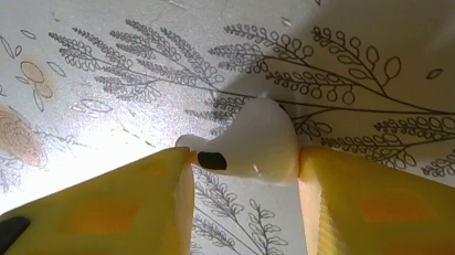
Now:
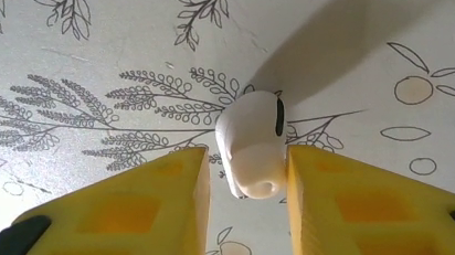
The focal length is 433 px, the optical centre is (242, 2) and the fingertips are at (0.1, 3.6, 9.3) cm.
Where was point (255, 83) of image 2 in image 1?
[403, 56]
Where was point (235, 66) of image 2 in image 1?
[376, 30]
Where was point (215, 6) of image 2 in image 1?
out of view
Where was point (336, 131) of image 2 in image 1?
out of view
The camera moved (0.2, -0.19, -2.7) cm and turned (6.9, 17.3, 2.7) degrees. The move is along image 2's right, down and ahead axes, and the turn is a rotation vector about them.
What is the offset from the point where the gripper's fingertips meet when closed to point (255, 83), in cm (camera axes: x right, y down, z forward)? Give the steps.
In image 1: (403, 56)
Lens distortion: small
Without the rotation = (403, 56) rotated by (-6.9, -17.3, -2.7) degrees = (271, 101)
Parallax in y = 101 - 83 = 18 px
Pixels from centre = 101 - 2 = 99 px
Depth = (focal length · move down - pixels from centre · move ahead) / parallax = (433 · (-0.19) - 99 · (-2.7)) / 18 = (-82.27 - (-267.3)) / 18 = 185.03 / 18 = 10.3 cm
Right of the camera = (x - centre x) · depth / focal length = (255 - 242) · 10.3 / 433 = 0.3 cm
Down from the camera = (y - centre y) · depth / focal length = (83 - 2) · 10.3 / 433 = 1.9 cm
Offset = (right, down, depth) - fingertips = (0.3, 1.9, 10.3) - (0.1, 3.6, 9.3) = (0.2, -1.7, 1.0) cm
Would closing now pinch that exact spot? no
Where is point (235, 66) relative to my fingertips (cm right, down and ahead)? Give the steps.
In image 1: (376, 30)
Lens distortion: small
Without the rotation = (376, 30) rotated by (-6.9, -17.3, -2.7) degrees = (244, 78)
Parallax in y = 78 - 66 = 12 px
Pixels from centre = 78 - 2 = 76 px
Depth = (focal length · move down - pixels from centre · move ahead) / parallax = (433 · (-0.19) - 76 · (-2.7)) / 12 = (-82.27 - (-205.2)) / 12 = 122.93 / 12 = 10.2 cm
Right of the camera = (x - centre x) · depth / focal length = (235 - 242) · 10.2 / 433 = -0.2 cm
Down from the camera = (y - centre y) · depth / focal length = (66 - 2) · 10.2 / 433 = 1.5 cm
Offset = (right, down, depth) - fingertips = (-0.2, 1.5, 10.2) - (0.1, 3.6, 9.3) = (-0.3, -2.1, 0.9) cm
Would closing now pinch that exact spot? no
